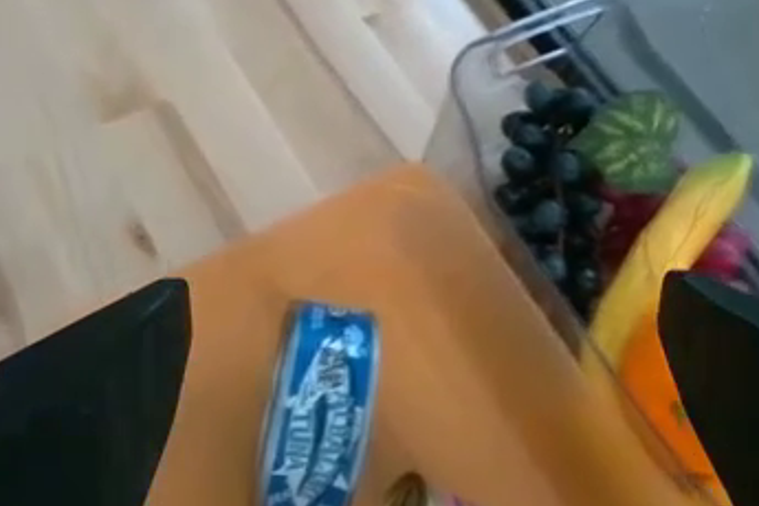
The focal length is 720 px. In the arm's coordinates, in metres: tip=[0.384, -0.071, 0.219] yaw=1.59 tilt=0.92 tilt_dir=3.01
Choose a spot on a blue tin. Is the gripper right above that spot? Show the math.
Blue tin: pixel (326, 366)
Where the gripper would land: (317, 483)
Gap right in the picture: about 0.000 m
Gap up in the picture: about 0.037 m
Picture right, in the arm's axes = (cos(yaw), sin(yaw)) = (cos(1.59), sin(1.59)) = (-0.019, 1.000)
Picture up, in the arm's axes = (-sin(yaw), cos(yaw)) = (-1.000, -0.019)
Move = gap right * picture right + gap up * picture up = 0.000 * (-0.019, 1.000) + 0.037 * (-1.000, -0.019) = (-0.037, -0.001) m
New position = tip + move = (0.384, -0.071) + (-0.037, -0.001) = (0.347, -0.072) m
Length of the move = sqrt((-0.037)^2 + (-0.001)^2) = 0.037 m
Lined up (within 0.02 m)? 0.037 >= 0.02, so no
